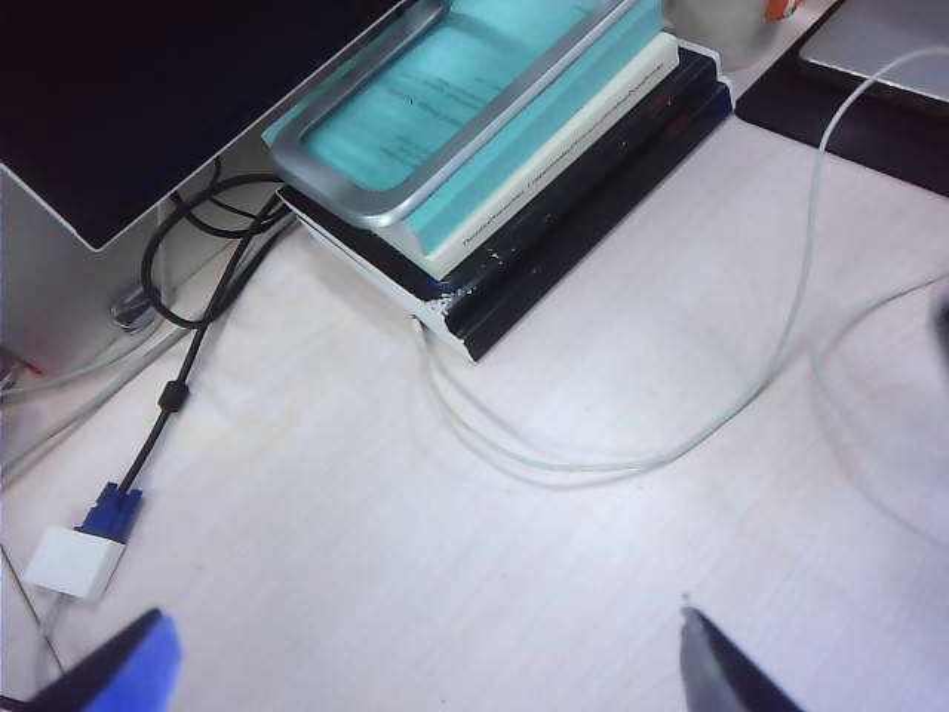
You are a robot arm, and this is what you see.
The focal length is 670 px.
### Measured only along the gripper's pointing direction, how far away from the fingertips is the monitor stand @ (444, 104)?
Around 43.7 cm to go.

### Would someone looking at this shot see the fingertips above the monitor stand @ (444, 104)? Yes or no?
No.

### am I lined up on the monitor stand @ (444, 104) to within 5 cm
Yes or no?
yes

